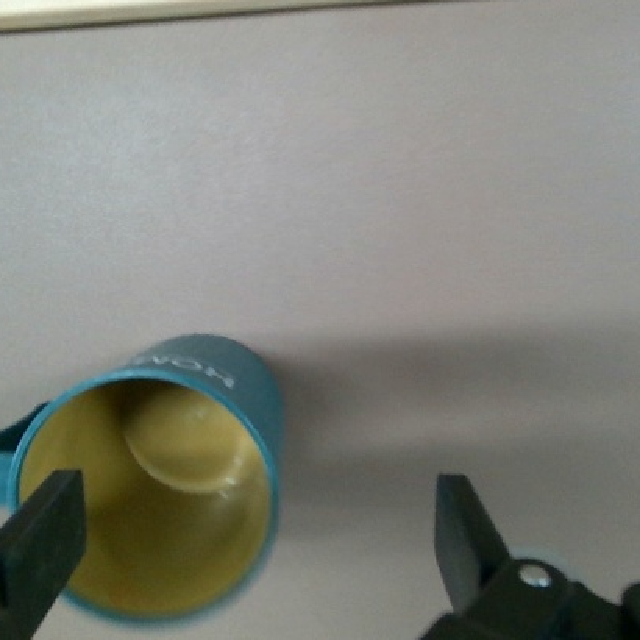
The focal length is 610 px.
For alignment with the teal cup at 145,490, the direction of travel is left.
The forward offset of the teal cup at 145,490 from the gripper's fingertips along the tool axis is 102 mm.
In the wrist camera frame, the gripper points at the teal cup at 145,490 by going down.
